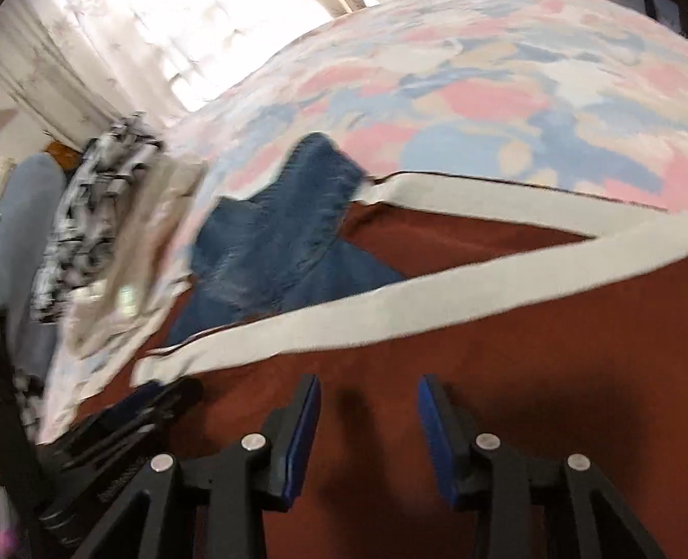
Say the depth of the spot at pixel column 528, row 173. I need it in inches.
Looks like 6.8 in.
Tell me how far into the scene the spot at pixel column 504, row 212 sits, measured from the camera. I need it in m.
Somewhere near 0.160 m.
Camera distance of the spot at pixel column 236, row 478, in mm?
Maybe 60 mm.
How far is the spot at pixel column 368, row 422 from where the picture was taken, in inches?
Close to 5.1 in.
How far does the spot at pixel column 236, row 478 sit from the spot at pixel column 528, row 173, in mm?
It's about 217 mm.
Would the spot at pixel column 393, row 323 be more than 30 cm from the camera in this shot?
No
